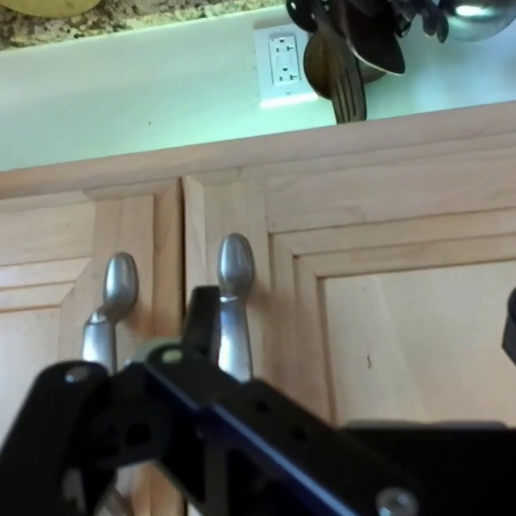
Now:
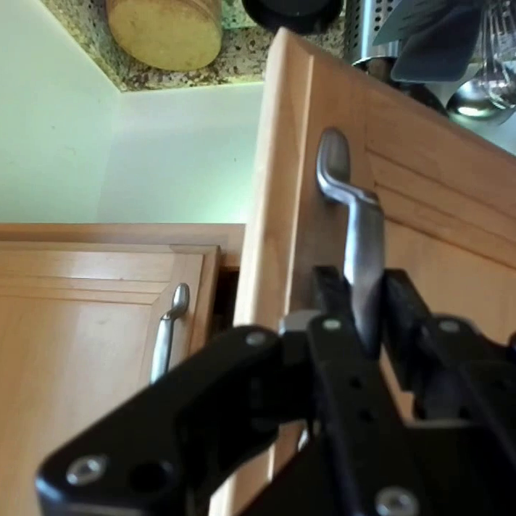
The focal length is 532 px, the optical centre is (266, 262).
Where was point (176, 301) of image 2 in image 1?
[111, 289]
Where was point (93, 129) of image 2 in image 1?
out of view
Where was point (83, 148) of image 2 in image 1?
out of view
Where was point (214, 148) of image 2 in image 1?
[119, 112]
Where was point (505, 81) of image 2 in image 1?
out of view
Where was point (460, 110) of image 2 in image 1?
[458, 10]
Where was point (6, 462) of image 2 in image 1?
out of view
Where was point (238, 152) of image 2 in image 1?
[153, 113]
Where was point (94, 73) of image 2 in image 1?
out of view
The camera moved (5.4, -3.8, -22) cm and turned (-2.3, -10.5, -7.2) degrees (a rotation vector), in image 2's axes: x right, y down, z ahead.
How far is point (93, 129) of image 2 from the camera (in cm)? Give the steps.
Match in image 1: out of view, so can't triangulate
Estimated depth ≈ 91.6 cm
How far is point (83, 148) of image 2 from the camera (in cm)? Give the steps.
Match in image 1: out of view, so can't triangulate
Estimated depth ≈ 89.5 cm
